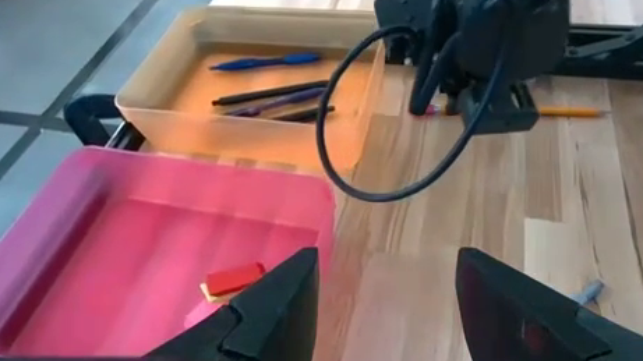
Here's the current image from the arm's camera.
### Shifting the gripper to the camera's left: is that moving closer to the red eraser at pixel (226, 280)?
Yes

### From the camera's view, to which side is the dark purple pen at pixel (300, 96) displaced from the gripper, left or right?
Left

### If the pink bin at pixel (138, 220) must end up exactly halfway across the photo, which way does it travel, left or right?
Right

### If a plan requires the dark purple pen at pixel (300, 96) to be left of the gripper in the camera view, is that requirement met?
Yes

